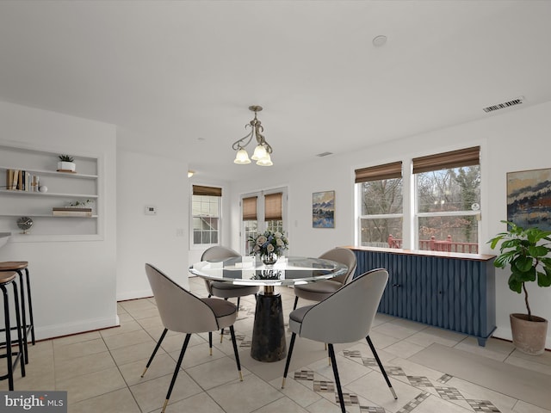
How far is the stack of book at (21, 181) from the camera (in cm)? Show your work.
Edge pixels: (6, 179), (39, 181)
Real span ≈ 34.8 cm
Span in pixels = √((39 - 6)² + (181 - 179)²) = 33 px
Focal length ≈ 300 px
Distance from the camera = focal length × real span / span in pixels = 300 × 34.8 / 33 = 316.4 cm
